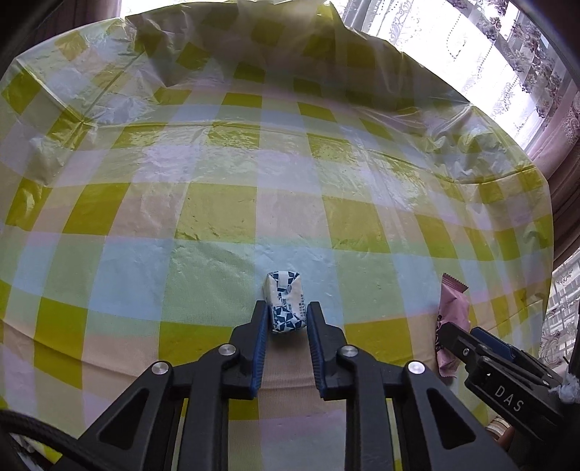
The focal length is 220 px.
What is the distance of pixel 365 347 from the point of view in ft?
0.426

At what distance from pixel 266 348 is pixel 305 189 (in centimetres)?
13.3

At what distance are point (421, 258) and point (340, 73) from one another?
388 millimetres

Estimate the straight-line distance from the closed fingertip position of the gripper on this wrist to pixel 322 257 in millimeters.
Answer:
48

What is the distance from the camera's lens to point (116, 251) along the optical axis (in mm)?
122

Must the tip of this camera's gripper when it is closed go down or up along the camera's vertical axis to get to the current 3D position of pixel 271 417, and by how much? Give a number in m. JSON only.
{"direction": "down", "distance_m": 0.057}

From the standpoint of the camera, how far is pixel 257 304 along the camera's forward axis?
0.376 ft

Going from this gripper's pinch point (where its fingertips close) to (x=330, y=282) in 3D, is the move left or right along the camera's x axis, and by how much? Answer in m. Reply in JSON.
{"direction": "right", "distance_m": 0.030}

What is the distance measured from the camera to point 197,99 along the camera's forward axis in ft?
0.809

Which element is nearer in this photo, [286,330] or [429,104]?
[286,330]

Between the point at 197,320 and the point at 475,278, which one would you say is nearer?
the point at 197,320

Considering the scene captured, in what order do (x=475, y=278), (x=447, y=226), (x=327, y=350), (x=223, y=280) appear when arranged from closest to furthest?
1. (x=327, y=350)
2. (x=223, y=280)
3. (x=475, y=278)
4. (x=447, y=226)

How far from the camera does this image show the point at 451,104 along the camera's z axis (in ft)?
1.091

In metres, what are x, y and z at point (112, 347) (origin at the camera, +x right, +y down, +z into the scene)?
(-0.102, 0.057, 0.093)

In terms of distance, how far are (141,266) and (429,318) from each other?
0.722 feet

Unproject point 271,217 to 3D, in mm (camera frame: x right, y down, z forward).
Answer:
(-11, -24, 165)

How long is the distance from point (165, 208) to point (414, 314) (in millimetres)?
210

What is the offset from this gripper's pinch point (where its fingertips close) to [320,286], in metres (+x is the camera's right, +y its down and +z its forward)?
(0.023, -0.011, 0.015)

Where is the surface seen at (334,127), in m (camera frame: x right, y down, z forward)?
(0.068, -0.173, 0.275)

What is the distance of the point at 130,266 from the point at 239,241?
7.7cm

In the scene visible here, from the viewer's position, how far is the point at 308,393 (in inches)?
4.29

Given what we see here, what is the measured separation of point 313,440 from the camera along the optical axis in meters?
0.094

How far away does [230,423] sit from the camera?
9.1 cm

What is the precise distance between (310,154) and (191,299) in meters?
0.184

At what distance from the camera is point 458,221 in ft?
0.792

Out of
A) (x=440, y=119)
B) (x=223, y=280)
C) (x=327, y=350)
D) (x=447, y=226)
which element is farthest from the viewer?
(x=440, y=119)

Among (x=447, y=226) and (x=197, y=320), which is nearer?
(x=197, y=320)
